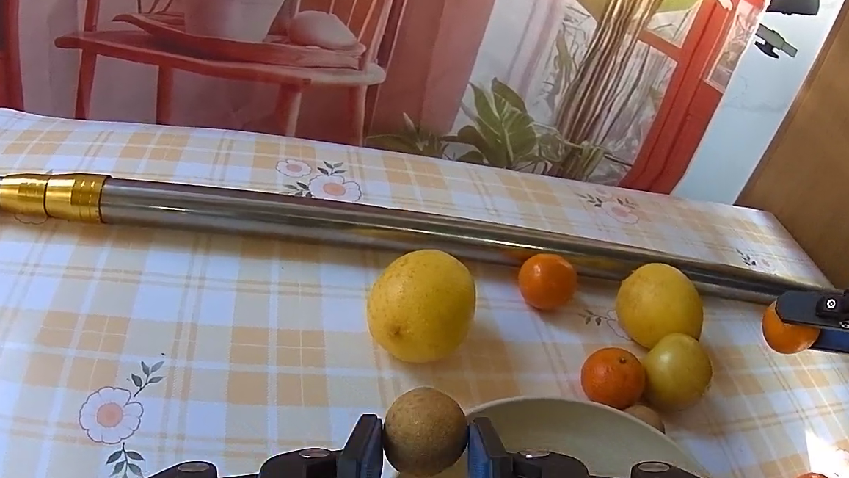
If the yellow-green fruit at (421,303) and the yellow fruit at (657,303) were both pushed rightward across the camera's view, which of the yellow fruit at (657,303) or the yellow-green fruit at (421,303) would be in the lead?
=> The yellow fruit
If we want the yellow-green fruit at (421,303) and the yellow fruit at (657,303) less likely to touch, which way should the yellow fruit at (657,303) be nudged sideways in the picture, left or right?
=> Right
